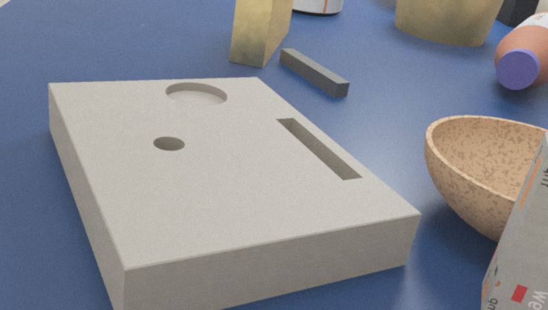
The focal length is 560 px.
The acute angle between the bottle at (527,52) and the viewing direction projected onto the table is 27°.
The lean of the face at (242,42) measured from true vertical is 0°.
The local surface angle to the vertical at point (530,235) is 0°.
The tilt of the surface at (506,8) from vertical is 0°.
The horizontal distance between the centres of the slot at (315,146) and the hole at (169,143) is 6.6 centimetres.
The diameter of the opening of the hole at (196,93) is 3.2 centimetres.
